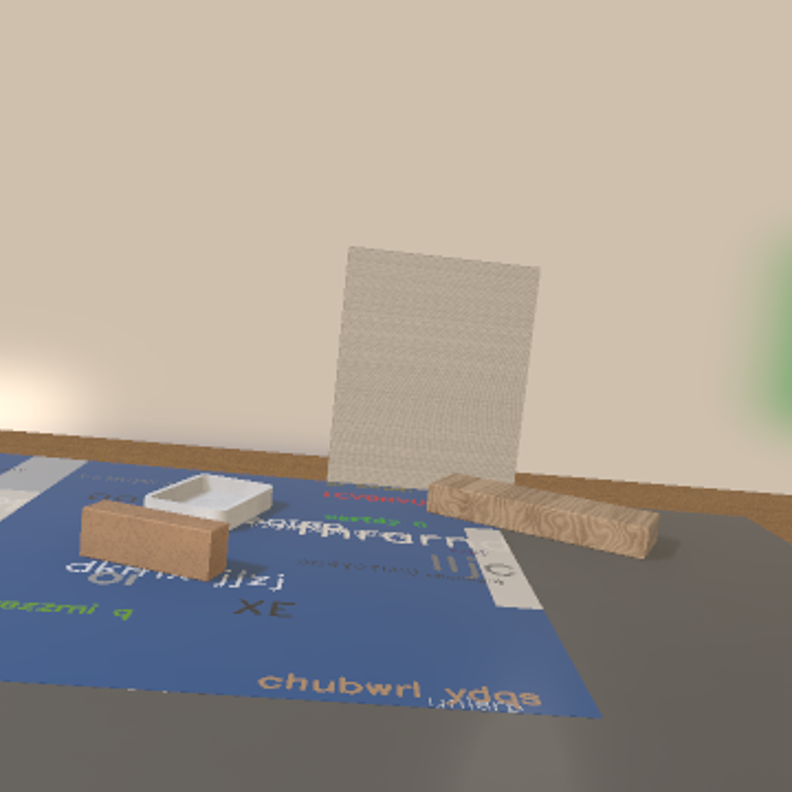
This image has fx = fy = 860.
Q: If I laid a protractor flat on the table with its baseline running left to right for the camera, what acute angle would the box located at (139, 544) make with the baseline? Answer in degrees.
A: 17
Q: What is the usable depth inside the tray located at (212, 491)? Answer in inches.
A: 0.4
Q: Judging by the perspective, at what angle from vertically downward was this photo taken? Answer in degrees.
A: 82
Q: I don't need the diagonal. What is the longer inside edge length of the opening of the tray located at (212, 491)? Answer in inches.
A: 2.9
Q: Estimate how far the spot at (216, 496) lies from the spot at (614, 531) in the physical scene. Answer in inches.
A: 10.9
